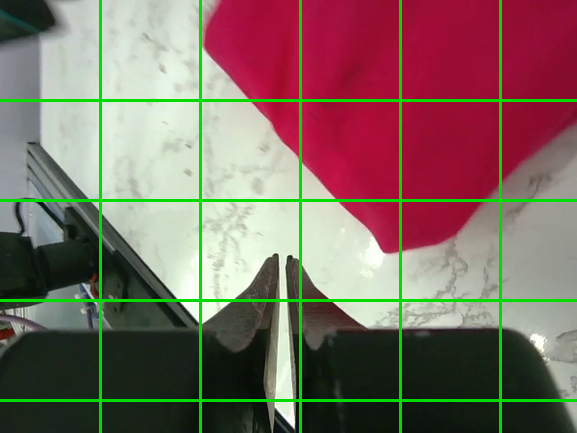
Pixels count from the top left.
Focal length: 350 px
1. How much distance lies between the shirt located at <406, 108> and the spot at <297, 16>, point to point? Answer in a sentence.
The segment joining the shirt located at <406, 108> and the spot at <297, 16> has a length of 9.4 cm.
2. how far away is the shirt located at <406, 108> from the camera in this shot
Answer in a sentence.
The distance from the camera to the shirt located at <406, 108> is 15.8 cm.
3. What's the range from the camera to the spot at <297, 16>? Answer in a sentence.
From where the picture was taken, the spot at <297, 16> is about 20.3 cm away.
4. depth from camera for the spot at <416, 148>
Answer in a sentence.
The picture puts the spot at <416, 148> at a depth of 15.6 cm.
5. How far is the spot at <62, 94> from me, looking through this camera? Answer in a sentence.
In camera coordinates, the spot at <62, 94> has a depth of 51.1 cm.
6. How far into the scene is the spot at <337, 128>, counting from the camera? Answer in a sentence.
From where the picture was taken, the spot at <337, 128> is about 17.6 cm away.
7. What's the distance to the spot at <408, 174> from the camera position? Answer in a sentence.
In camera coordinates, the spot at <408, 174> has a depth of 15.9 cm.
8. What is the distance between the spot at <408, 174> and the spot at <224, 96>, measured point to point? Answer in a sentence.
The spot at <408, 174> and the spot at <224, 96> are 18.4 cm apart.
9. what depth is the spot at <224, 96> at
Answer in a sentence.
The camera's distance to the spot at <224, 96> comes out to 28.7 cm.
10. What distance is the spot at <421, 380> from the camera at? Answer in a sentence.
The z-distance from the camera to the spot at <421, 380> is 3.1 cm.
